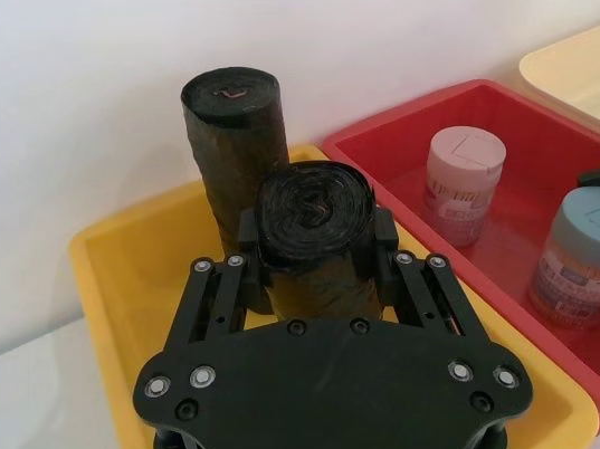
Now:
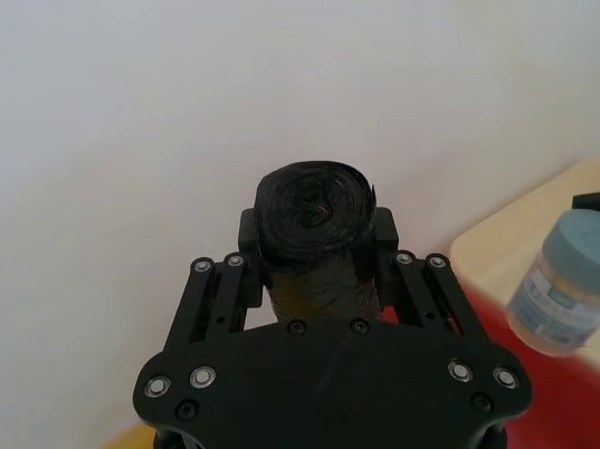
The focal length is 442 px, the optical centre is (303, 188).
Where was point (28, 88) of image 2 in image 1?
out of view
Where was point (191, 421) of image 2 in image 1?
on the gripper
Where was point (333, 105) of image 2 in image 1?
out of view
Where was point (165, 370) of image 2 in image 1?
on the gripper
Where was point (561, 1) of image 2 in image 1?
out of view
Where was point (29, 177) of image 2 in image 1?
out of view
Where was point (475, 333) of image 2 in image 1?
on the gripper
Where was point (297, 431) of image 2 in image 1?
on the gripper
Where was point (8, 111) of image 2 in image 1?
out of view
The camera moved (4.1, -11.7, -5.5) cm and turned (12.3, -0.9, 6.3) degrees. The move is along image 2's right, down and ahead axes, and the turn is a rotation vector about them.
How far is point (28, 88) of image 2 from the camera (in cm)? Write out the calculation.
Same point in image 1: out of view, so can't triangulate
Depth ≈ 23.7 cm
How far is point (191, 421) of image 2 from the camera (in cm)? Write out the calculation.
Same point in image 1: it moves with the camera, so can't triangulate
Depth ≈ 9.1 cm
